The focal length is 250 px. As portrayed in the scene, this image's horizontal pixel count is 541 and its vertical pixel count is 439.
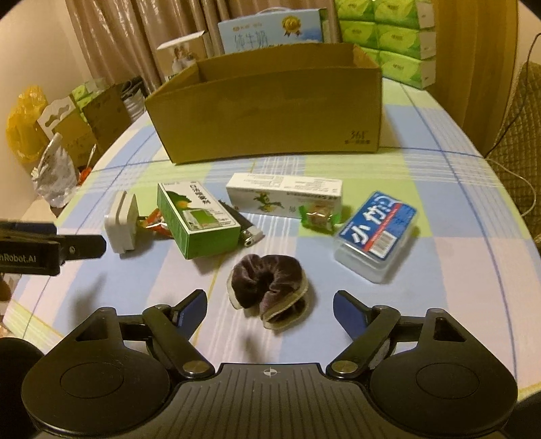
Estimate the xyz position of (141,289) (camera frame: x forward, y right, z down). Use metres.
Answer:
(0.246, -0.139, 0.060)

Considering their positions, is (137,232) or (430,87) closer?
(137,232)

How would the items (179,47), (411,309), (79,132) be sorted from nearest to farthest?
(411,309)
(179,47)
(79,132)

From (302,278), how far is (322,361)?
6.8 cm

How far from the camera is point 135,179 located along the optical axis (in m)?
0.400

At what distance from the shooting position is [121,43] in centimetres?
113.4

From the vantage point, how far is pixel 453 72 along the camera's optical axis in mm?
512

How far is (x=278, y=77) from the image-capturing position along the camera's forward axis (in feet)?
0.864

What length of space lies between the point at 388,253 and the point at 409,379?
159 millimetres

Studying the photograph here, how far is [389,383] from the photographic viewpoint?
4.8 cm

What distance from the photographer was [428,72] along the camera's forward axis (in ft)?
1.443

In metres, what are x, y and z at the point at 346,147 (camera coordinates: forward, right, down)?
(0.333, 0.109, -0.122)

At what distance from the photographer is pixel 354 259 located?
209 mm

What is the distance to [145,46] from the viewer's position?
3.754 feet

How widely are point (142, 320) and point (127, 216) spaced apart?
21.1cm

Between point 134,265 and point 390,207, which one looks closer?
point 390,207

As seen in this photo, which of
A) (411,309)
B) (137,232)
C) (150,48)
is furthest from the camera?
(150,48)

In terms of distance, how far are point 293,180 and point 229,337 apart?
16.6cm

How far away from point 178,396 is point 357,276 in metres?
0.200

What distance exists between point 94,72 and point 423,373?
223.1 cm

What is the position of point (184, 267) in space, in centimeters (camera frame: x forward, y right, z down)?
(25.7, -9.0, 3.6)

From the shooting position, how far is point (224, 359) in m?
0.187

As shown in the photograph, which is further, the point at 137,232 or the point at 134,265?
the point at 137,232
